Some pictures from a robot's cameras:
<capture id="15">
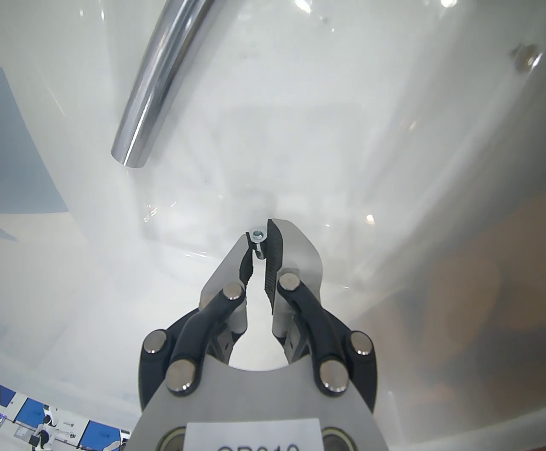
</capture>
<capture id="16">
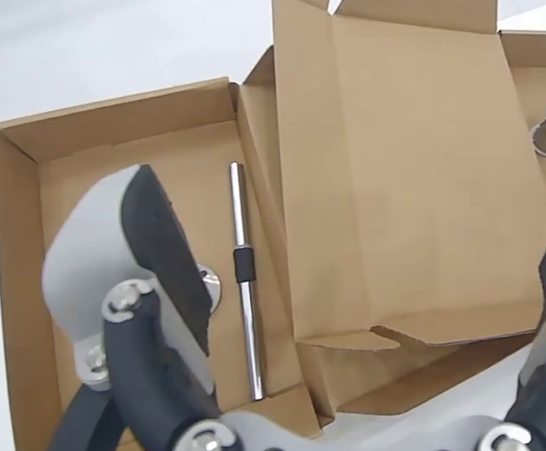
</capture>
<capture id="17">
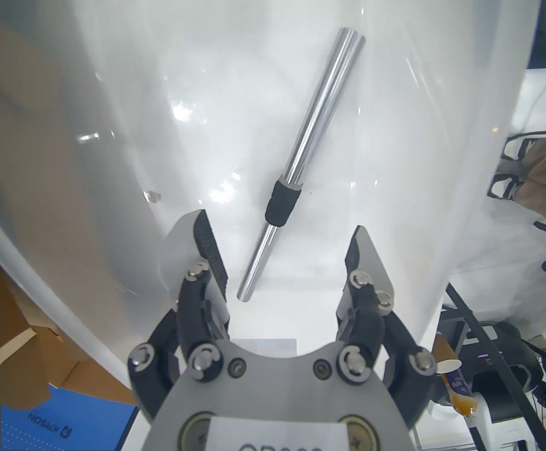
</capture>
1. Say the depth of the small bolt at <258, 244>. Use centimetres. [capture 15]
11.7 cm
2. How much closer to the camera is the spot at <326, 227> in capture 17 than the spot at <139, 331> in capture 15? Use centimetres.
5.4 cm
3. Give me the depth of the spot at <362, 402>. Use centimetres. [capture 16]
33.4 cm
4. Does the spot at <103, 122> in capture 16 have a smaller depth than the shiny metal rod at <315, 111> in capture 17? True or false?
false
